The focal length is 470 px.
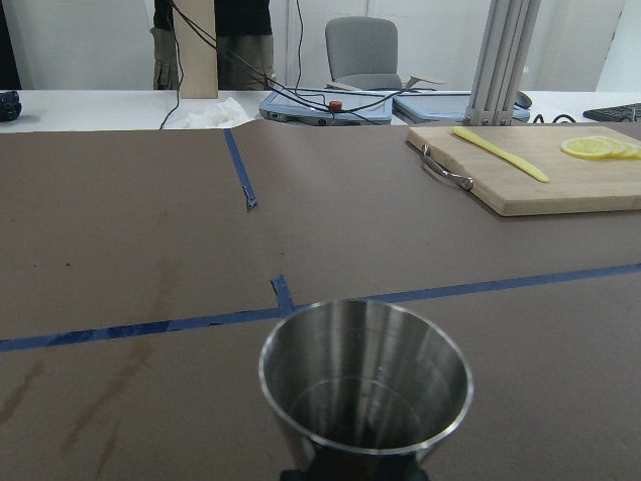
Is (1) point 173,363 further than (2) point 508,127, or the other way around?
(2) point 508,127

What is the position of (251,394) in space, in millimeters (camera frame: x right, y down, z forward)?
(-36, 81, 247)

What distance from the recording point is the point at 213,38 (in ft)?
3.729

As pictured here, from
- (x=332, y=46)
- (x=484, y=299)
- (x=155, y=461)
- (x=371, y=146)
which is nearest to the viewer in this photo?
(x=155, y=461)

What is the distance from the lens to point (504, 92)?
691mm

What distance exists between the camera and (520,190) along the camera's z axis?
46.5 cm

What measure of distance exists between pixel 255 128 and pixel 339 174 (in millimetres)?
172

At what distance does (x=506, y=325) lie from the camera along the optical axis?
0.309 metres

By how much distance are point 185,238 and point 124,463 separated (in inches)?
7.94

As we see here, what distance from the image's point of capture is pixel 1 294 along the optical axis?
305 millimetres

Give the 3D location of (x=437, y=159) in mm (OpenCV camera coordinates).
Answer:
(140, -97, 563)

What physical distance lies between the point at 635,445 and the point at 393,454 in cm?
20.2

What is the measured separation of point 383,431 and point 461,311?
0.618ft

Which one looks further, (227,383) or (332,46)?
(332,46)

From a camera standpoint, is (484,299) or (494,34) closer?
(484,299)

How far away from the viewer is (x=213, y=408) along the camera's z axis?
23.7cm

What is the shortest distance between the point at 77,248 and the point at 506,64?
60.5cm

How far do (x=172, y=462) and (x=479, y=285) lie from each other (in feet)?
0.790

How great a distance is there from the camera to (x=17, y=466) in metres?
0.203

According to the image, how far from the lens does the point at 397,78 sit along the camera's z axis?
2304 mm

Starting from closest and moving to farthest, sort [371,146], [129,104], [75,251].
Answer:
[75,251], [371,146], [129,104]

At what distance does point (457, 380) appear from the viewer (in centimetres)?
12.0

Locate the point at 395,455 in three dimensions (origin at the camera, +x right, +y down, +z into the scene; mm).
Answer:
(16, 46, 101)
